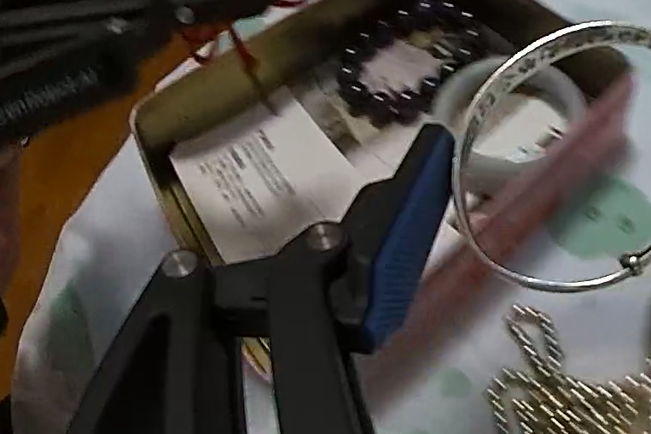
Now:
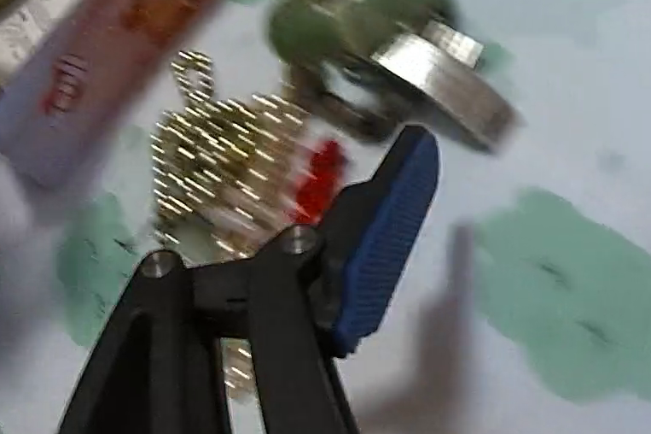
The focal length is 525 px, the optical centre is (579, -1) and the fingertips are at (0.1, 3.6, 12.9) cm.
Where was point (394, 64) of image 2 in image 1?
out of view
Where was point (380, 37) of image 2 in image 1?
out of view
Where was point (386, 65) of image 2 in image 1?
out of view
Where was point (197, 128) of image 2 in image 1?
[574, 409]
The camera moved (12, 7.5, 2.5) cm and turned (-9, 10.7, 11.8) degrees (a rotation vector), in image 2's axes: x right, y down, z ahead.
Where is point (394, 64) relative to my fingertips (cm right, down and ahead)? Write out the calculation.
Match in image 1: out of view, so can't triangulate
Depth by eye ≈ 14.9 cm
Right of the camera ≈ -5.5 cm
Down from the camera ≈ 1.9 cm
From the fingertips = (right, down, depth) − fingertips = (-5.5, 1.9, 14.9) − (0.1, 3.6, 12.9) = (-5.6, -1.7, 2.0) cm
Would closing now pinch that exact spot? no
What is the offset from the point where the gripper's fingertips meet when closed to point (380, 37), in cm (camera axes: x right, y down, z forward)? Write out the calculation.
Match in image 1: out of view, so can't triangulate
Depth by eye ≈ 14.9 cm
Right of the camera ≈ -6.0 cm
Down from the camera ≈ 1.1 cm
From the fingertips = (right, down, depth) − fingertips = (-6.0, 1.1, 14.9) − (0.1, 3.6, 12.9) = (-6.1, -2.5, 2.0) cm
Would closing now pinch that exact spot? no
